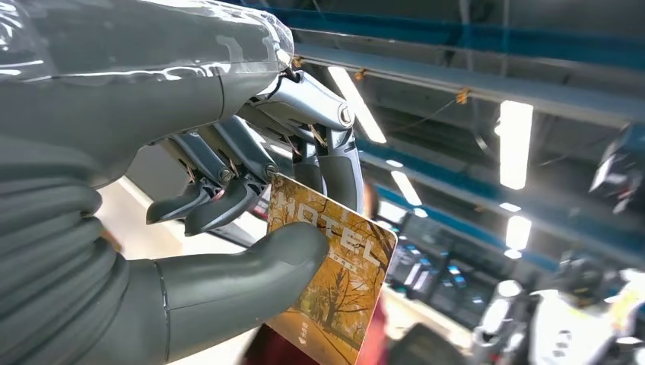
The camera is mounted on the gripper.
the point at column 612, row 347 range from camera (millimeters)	1140
